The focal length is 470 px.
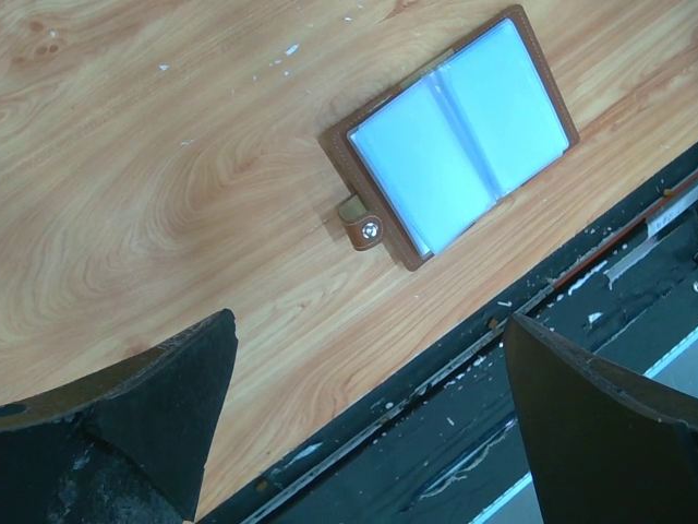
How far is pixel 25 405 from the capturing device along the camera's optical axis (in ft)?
0.264

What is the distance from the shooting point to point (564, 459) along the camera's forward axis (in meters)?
0.100

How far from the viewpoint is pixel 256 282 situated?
11.51 inches

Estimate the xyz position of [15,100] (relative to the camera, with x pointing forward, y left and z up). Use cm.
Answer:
(24.2, 16.5, 8.0)

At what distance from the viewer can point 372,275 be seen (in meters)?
0.312

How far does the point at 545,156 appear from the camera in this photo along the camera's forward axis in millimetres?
317

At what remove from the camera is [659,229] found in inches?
14.76

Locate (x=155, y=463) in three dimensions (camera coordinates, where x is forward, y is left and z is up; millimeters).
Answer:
(96, 39, -40)

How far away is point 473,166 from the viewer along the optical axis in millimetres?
304

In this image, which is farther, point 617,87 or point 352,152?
point 617,87

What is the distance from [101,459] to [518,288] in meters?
0.323

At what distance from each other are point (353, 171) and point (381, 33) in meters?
0.085

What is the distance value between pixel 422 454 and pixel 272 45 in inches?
11.69

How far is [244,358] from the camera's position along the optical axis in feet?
0.983

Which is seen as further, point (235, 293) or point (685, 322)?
point (685, 322)

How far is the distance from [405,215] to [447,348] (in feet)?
0.369

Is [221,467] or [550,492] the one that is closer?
[550,492]
